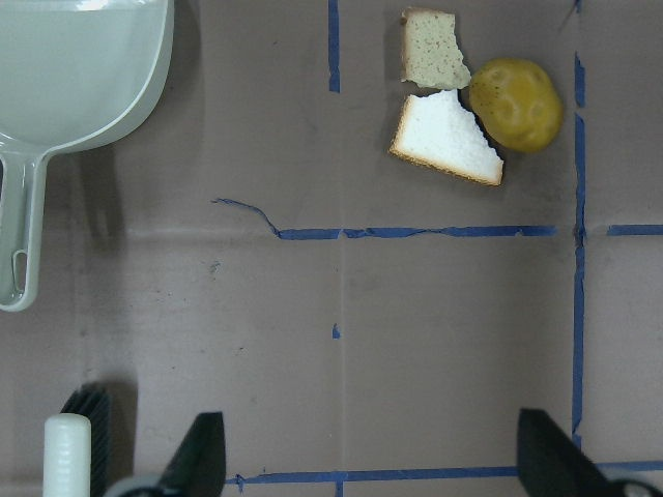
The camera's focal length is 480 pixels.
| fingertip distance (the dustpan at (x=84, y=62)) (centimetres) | 44.3 |
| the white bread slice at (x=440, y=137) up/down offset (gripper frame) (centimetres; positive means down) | -12.8 |
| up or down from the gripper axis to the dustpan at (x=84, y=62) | up |
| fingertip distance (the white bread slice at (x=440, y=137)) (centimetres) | 34.0 |
